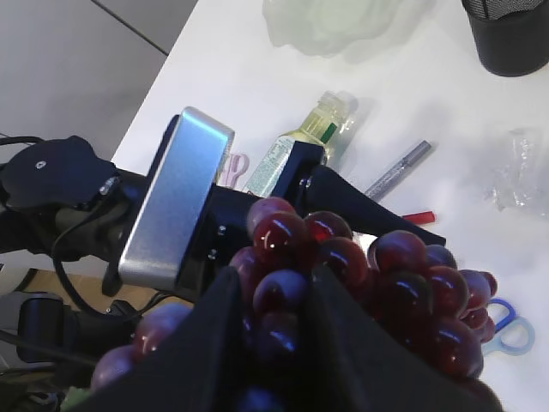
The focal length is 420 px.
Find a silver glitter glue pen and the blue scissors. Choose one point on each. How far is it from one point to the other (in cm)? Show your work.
Silver glitter glue pen: pixel (407, 166), depth ≈ 49.5 cm
Blue scissors: pixel (511, 321), depth ≈ 39.8 cm
Difference across the image ≈ 16.4 cm
Depth difference = 49.5 - 39.8 = 9.7 cm
Straight-line distance = sqrt(difference across the image^2 + depth difference^2) = sqrt(16.4^2 + 9.7^2) = 19.1 cm
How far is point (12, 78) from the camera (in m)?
0.95
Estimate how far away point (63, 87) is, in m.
1.03
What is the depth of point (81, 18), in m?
0.98
